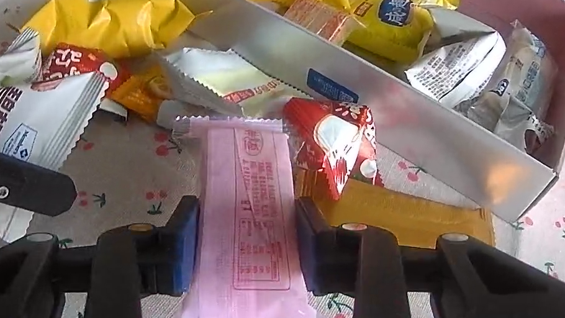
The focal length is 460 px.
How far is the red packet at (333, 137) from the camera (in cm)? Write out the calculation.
Actual size ≈ 4.0 cm
Edges: (324, 101), (345, 185)
Size in pixels = √((345 − 324)² + (185 − 101)²) = 87 px
Distance from the camera = focal length × actual size ÷ size in pixels = 460 × 4.0 ÷ 87 = 21.1 cm
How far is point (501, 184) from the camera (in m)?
0.203
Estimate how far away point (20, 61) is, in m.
0.185
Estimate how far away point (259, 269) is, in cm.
11.8
